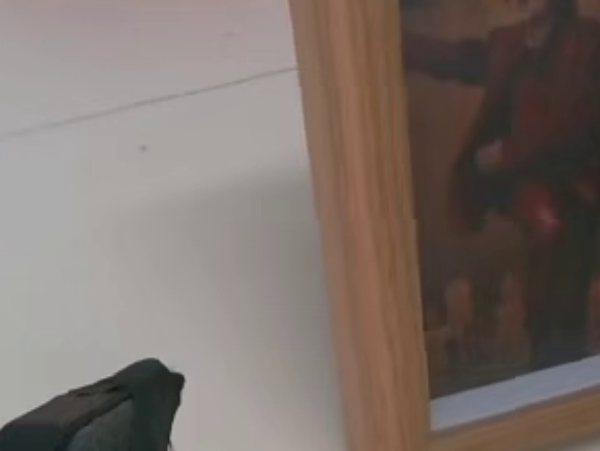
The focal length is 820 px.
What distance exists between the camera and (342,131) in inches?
6.12

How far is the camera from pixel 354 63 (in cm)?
15.1

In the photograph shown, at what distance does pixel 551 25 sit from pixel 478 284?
56mm

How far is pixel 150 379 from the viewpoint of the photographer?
9.8cm

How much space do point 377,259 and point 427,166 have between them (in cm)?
2.1

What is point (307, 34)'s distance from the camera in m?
0.155

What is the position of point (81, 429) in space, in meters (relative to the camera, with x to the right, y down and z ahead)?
(-0.021, 0.019, 0.078)

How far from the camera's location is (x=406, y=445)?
0.176m

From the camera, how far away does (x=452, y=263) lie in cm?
17.4

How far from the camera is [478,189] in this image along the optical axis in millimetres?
171

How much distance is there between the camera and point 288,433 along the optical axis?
200mm

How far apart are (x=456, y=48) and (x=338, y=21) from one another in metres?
0.026

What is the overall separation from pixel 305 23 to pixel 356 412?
8.2cm

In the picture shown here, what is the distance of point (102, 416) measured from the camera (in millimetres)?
83

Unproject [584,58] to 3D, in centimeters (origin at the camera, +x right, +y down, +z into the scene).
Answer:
(5.9, -3.5, 17.0)

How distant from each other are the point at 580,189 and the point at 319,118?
0.204ft

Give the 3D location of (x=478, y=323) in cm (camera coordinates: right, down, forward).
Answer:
(4.0, 2.2, 18.0)

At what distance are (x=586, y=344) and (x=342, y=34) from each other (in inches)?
3.81
